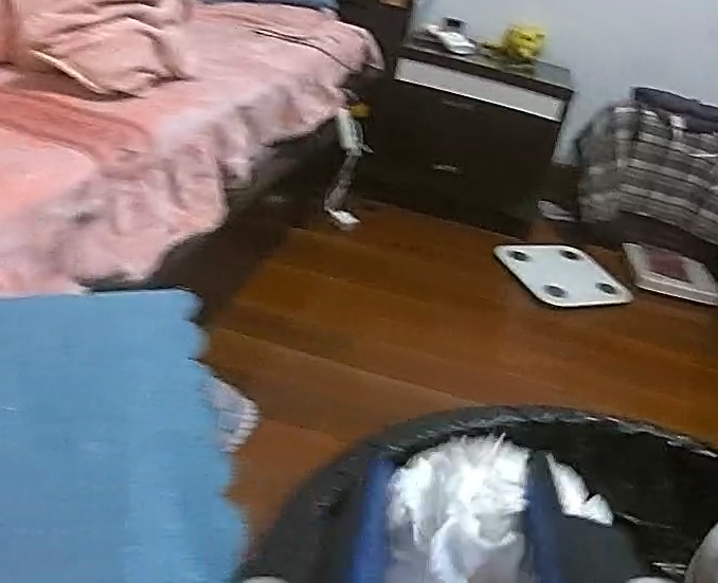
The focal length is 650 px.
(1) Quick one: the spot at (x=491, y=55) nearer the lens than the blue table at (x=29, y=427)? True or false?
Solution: false
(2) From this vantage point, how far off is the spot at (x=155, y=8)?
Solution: about 3.3 feet
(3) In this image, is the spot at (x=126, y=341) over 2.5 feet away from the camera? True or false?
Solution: false
